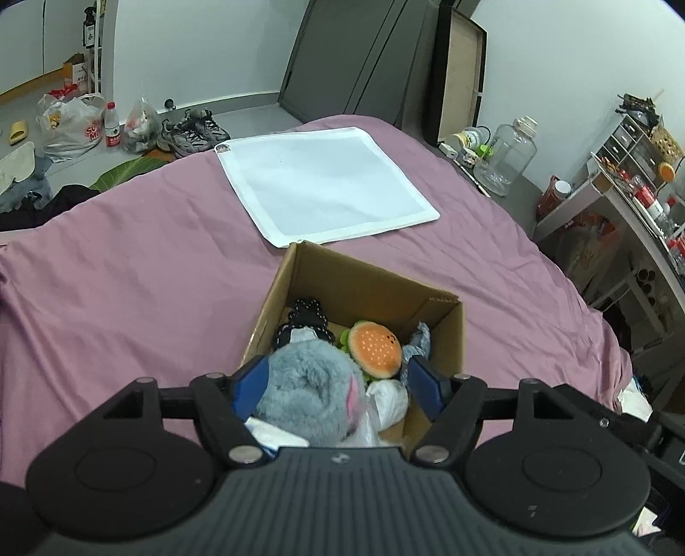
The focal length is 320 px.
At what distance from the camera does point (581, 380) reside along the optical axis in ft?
1.31

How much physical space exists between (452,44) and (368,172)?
570mm

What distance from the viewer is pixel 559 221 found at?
2.091 ft

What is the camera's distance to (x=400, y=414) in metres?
0.25

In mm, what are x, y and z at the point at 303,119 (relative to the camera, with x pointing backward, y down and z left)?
(-1445, -833, 178)

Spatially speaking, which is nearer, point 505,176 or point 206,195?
point 206,195

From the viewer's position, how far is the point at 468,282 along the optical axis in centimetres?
41.3

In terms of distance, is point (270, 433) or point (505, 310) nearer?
point (270, 433)

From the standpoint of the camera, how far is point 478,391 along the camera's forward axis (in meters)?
0.09

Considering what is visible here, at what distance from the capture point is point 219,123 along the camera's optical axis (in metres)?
1.23

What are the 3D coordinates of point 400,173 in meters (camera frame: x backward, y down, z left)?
(-0.528, -0.196, -0.108)

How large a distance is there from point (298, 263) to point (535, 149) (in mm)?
709

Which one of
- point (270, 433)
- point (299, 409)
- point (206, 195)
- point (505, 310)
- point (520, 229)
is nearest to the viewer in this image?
point (270, 433)

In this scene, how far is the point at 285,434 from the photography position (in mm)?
181

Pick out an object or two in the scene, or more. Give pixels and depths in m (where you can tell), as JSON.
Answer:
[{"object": "cluttered shelf", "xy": [634, 184]}, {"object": "white cloth", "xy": [326, 184], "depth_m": 0.447}, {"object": "orange burger plush", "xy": [375, 347], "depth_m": 0.275}, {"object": "cardboard box", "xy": [445, 342], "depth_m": 0.255}, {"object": "clear jug", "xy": [505, 158]}, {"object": "grey plush toy", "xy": [313, 385], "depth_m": 0.214}]

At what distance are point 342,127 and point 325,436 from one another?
0.56 metres

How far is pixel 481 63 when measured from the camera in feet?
2.61

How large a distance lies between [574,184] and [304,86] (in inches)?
50.25
